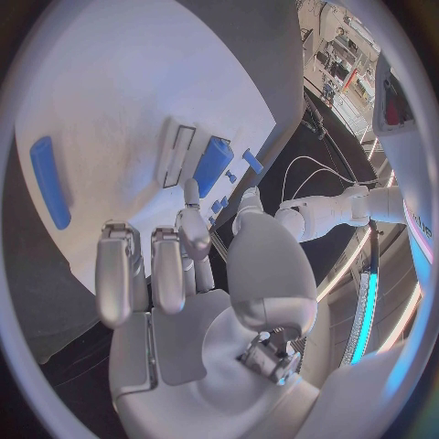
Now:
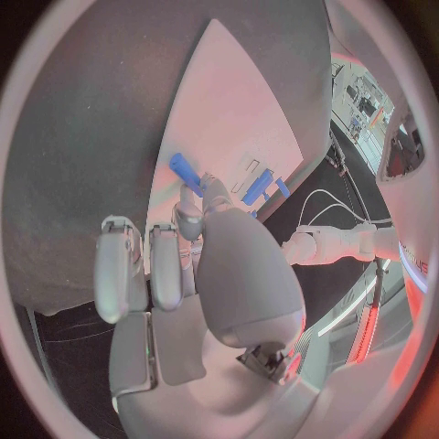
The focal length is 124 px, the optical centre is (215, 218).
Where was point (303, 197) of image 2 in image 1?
[282, 168]
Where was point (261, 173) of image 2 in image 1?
[208, 150]
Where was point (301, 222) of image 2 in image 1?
[284, 197]
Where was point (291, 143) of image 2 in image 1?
[252, 100]
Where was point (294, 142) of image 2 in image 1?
[258, 98]
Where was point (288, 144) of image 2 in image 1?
[248, 102]
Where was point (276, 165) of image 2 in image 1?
[237, 136]
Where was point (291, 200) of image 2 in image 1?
[270, 175]
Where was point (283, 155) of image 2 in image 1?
[245, 120]
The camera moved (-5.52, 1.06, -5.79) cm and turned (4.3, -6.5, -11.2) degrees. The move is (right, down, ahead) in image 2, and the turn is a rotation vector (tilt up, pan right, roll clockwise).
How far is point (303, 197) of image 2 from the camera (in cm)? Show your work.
Same point in image 1: (282, 168)
Lens distortion: too large to triangulate
Estimated depth ≈ 65.3 cm
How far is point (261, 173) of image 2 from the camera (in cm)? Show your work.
Same point in image 1: (208, 150)
Lens distortion: too large to triangulate
Estimated depth ≈ 18.2 cm
